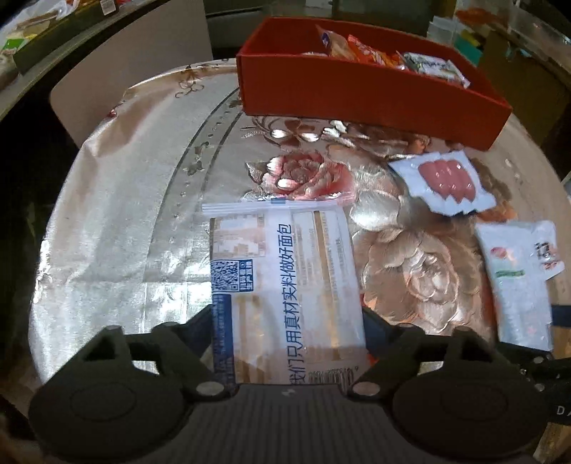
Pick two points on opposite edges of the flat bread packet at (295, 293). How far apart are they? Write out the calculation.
Actual size ≈ 7.8 cm
Edges: (212, 300), (358, 288)
Apparent size = sqrt((358 - 212)^2 + (300 - 288)^2) = 146 px
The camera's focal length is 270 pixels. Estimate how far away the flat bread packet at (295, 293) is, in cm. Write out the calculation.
Distance = focal length * actual size / apparent size = 270 * 7.8 / 146 = 14.4 cm
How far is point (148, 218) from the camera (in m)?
0.185
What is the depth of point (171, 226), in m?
0.182
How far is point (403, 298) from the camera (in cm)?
15.9
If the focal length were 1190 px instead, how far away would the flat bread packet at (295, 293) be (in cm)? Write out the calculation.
Distance = focal length * actual size / apparent size = 1190 * 7.8 / 146 = 63.6 cm
